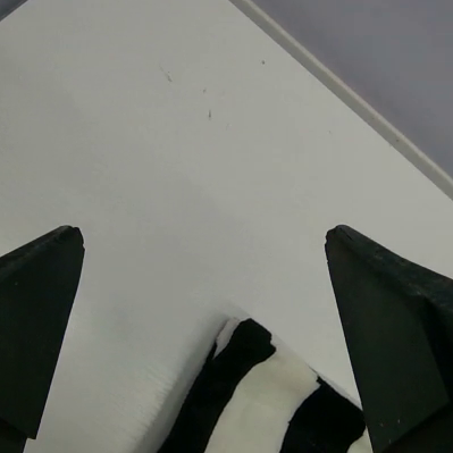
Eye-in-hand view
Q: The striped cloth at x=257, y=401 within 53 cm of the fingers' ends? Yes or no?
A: yes
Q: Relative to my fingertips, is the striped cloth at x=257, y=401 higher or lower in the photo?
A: lower
